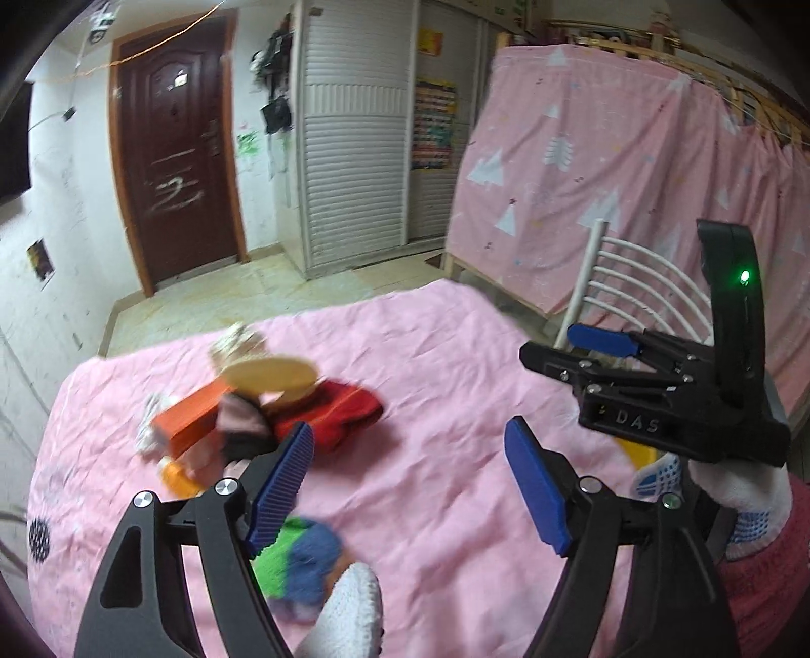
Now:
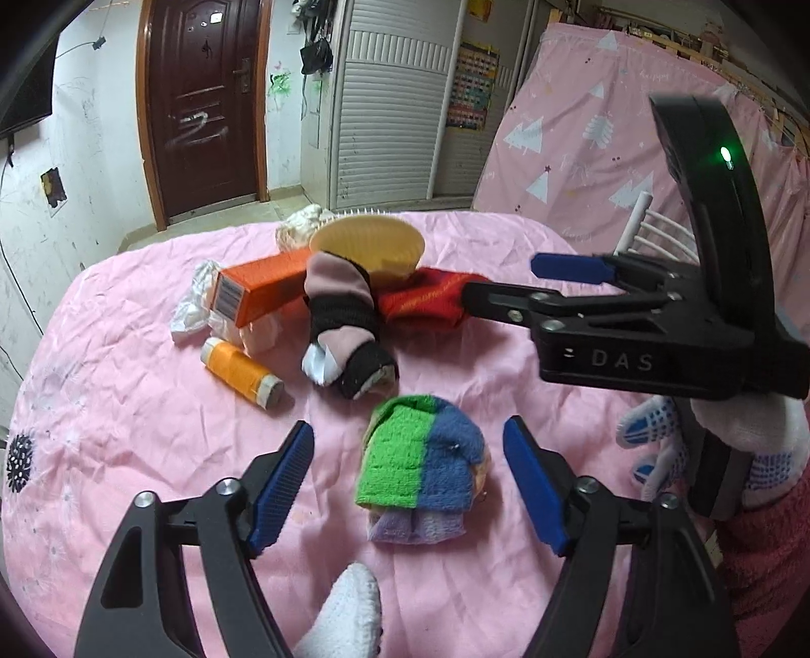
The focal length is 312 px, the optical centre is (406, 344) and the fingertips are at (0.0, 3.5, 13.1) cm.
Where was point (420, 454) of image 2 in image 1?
[283, 563]
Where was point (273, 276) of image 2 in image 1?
[194, 415]
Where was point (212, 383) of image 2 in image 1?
[167, 493]
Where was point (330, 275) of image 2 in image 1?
[232, 414]
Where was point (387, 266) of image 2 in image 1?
[286, 392]
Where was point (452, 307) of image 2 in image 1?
[329, 434]
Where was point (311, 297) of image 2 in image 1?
[220, 432]
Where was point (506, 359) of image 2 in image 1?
[392, 469]
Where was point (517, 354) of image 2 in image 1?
[404, 462]
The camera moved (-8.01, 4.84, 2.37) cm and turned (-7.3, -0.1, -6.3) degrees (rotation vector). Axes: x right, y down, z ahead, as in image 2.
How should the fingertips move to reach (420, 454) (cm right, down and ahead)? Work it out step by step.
Match in image 1: (283, 563)
Lens distortion: too large to triangulate
Estimated depth ≈ 11.2 cm
Right of the camera ≈ 0.5 cm
Down from the camera ≈ 4.1 cm
From the fingertips = (right, down, depth) - fingertips = (0.5, 4.1, 11.2) - (0.0, 3.5, 13.1) = (0.5, 0.6, -1.9) cm
Is that point where the fingertips would close? yes
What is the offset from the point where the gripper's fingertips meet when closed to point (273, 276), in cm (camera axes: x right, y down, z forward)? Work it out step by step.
Match in image 1: (194, 415)
Lens distortion: too large to triangulate
Estimated depth ≈ 15.5 cm
Right of the camera ≈ -7.2 cm
Down from the camera ≈ -3.7 cm
From the fingertips = (right, down, depth) - fingertips = (-7.2, -3.7, 15.5) - (0.0, 3.5, 13.1) = (-7.2, -7.2, 2.4) cm
Is that point where the fingertips would close? no
